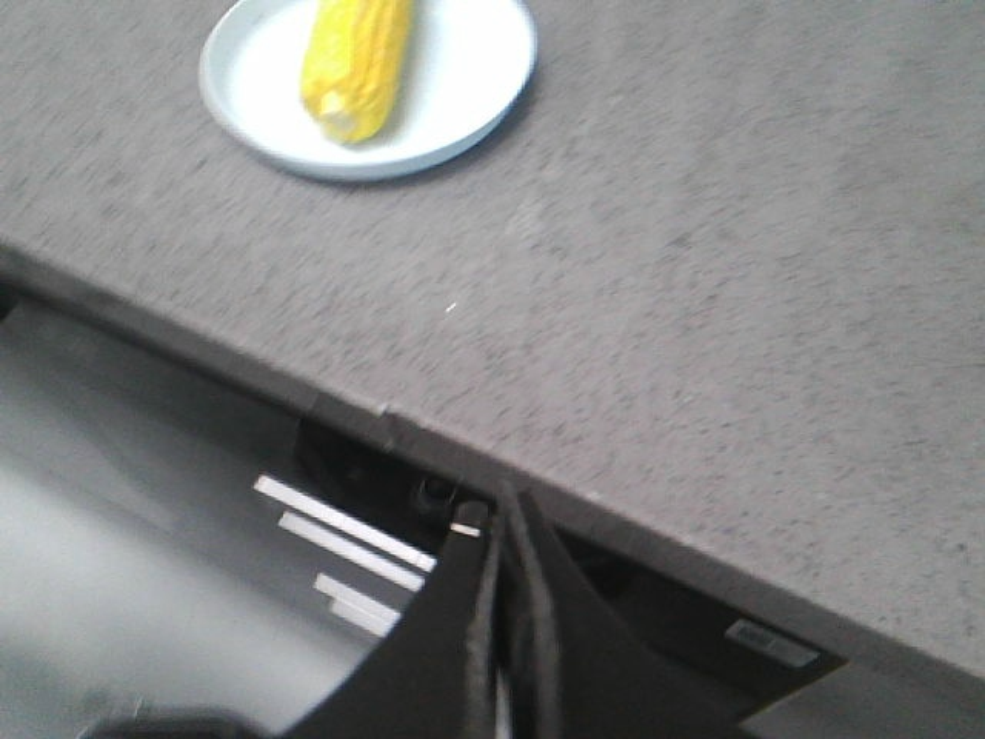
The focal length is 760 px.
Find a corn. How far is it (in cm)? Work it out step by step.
Location: (354, 57)
Opposite edges: (305, 58), (399, 75)
Size in the image = √((399 − 305)² + (75 − 58)²) = 96 px
Actual size ≈ 4.9 cm
Depth = focal length × actual size / size in the image = 760 × 4.9 / 96 = 38.8 cm
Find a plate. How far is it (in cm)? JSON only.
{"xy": [470, 46], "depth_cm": 45.7}
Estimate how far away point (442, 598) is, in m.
0.085
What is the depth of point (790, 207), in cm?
39.4
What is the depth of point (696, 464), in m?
0.315
